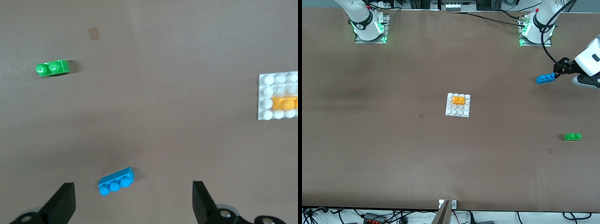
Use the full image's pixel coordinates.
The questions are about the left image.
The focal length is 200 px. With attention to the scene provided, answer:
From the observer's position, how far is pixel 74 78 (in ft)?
1.730

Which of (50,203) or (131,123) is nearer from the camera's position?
(50,203)

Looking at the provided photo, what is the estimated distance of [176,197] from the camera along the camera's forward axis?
24.11 inches

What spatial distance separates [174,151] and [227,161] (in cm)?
16.3

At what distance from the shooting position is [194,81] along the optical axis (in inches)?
21.16

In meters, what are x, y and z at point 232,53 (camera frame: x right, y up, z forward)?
(0.221, 0.154, 0.524)

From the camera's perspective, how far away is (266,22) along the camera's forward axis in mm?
509

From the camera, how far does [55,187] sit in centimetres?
59.4

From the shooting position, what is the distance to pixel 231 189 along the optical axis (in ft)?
2.007

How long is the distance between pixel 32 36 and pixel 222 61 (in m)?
0.501

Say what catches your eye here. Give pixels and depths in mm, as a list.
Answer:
- blue brick (116,181): 550 mm
- yellow block (289,102): 497 mm

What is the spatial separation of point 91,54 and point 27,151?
13.26 inches

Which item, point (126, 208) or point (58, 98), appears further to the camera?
point (126, 208)

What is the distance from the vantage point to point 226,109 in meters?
0.557

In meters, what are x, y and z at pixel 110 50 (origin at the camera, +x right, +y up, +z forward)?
(-0.100, 0.161, 0.514)

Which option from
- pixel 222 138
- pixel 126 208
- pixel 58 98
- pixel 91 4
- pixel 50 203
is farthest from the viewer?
pixel 126 208

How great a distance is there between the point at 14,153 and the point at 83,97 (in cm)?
26.7

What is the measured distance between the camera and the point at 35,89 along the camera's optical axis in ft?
1.738
